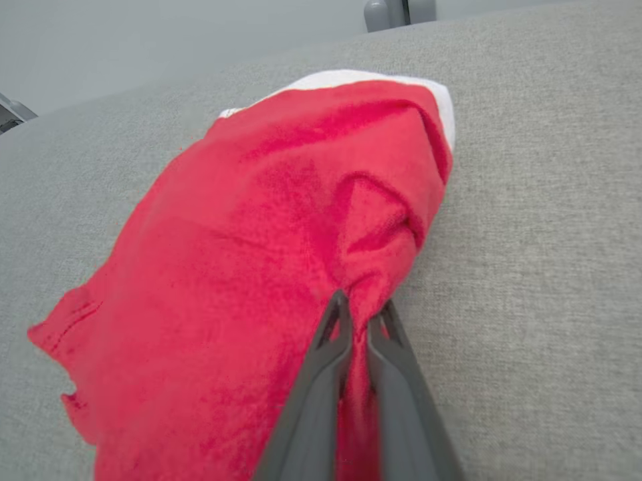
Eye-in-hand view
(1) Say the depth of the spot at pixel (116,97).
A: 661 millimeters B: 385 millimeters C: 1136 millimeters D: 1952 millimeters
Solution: B
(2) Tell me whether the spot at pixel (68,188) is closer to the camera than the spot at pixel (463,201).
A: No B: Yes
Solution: A
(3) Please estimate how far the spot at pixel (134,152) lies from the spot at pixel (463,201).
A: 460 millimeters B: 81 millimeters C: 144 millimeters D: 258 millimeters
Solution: D
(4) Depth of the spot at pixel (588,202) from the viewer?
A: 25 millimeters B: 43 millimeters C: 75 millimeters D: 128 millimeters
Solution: D
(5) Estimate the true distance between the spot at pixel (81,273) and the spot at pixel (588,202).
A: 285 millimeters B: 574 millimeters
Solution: A
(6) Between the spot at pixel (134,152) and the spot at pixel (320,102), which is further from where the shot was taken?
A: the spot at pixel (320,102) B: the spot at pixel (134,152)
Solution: B
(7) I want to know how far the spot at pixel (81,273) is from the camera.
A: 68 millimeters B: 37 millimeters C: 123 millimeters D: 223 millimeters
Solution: D
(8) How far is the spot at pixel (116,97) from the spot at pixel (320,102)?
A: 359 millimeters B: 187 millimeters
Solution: A
